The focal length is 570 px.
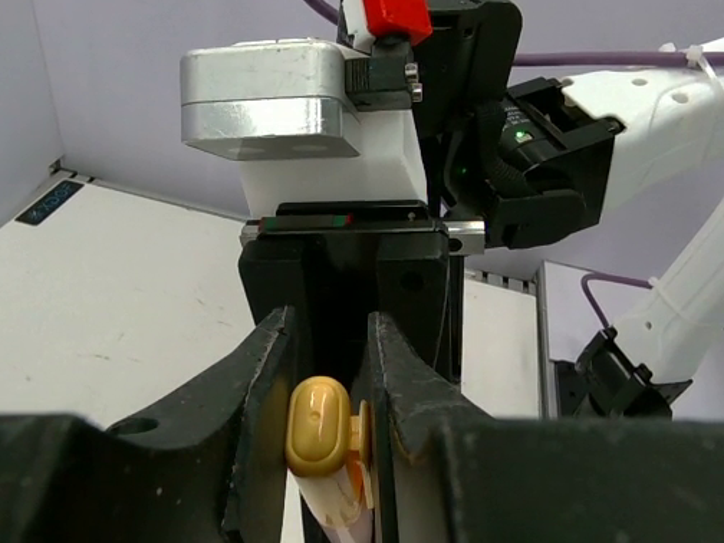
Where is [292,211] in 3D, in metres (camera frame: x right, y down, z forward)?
(-0.023, -0.019, 0.182)

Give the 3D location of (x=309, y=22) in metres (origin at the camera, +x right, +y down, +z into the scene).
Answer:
(-0.063, -0.298, 0.665)

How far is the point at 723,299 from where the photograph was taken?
43.9 cm

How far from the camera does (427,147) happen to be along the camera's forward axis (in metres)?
0.247

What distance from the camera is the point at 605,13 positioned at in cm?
58.8

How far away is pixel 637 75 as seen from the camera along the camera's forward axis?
0.955 feet

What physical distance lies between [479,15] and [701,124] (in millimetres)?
153

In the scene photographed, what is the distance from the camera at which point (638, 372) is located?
1.622 feet

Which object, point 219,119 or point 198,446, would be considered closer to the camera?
point 198,446

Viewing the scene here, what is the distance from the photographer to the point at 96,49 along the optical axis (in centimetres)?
74.3

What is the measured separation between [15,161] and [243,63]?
78.4cm

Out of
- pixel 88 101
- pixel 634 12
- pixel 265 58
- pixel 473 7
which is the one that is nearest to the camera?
pixel 265 58

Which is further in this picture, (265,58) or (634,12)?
(634,12)

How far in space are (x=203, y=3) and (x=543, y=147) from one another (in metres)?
0.570

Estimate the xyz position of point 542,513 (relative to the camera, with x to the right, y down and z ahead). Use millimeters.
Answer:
(10, 13, 32)

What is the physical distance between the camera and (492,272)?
0.815 metres

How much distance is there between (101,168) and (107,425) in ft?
1.612

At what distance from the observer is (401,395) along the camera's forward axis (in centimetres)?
9.0

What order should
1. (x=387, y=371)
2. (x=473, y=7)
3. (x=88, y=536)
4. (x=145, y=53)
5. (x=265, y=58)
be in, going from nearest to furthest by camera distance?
(x=88, y=536), (x=387, y=371), (x=265, y=58), (x=473, y=7), (x=145, y=53)

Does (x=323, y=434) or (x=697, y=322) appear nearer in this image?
(x=323, y=434)

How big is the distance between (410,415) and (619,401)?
492 millimetres

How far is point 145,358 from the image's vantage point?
587 mm

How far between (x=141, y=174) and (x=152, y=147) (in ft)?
0.191
